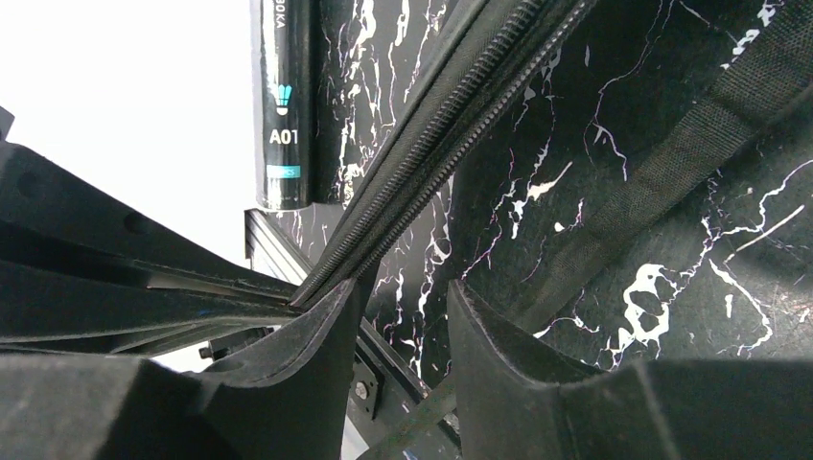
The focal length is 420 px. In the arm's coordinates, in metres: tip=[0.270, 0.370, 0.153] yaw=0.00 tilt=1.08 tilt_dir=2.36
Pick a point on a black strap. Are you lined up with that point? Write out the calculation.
Black strap: at (757, 91)
Going straight down, the gripper lands at: (600, 242)
Gap right in the picture ≈ 0.061 m
Gap up in the picture ≈ 0.074 m
Picture right, in the arm's axes = (cos(yaw), sin(yaw)) = (cos(0.00), sin(0.00)) = (1.000, 0.000)
Picture up, in the arm's axes = (-sin(yaw), cos(yaw)) = (0.000, 1.000)
Move = gap right × picture right + gap up × picture up = 0.061 × (1.000, 0.000) + 0.074 × (0.000, 1.000) = (0.061, 0.074) m
Goal = tip + move = (0.270, 0.370) + (0.061, 0.074) = (0.331, 0.444) m
Length of the move = √(0.061² + 0.074²) = 0.096 m
Lined up (within 0.02 m)? 0.096 ≥ 0.02, so no
